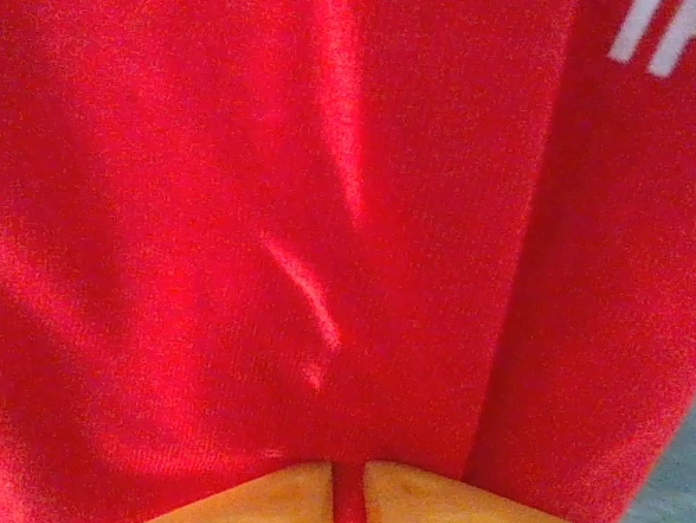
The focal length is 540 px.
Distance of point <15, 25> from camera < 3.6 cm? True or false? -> False
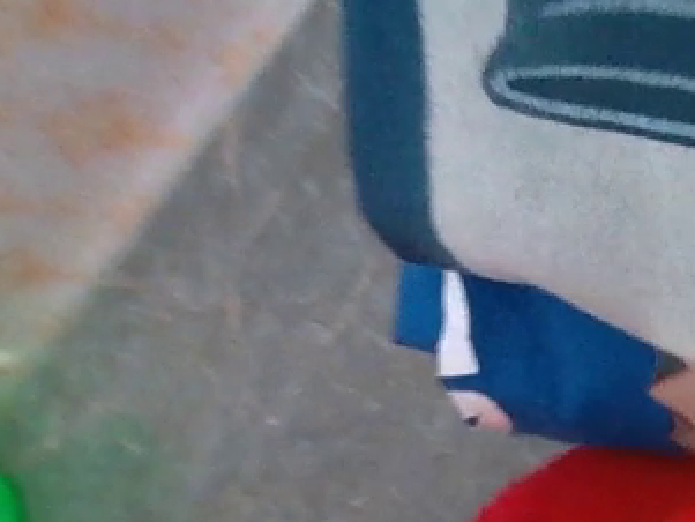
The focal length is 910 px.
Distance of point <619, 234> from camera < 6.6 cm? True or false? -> False
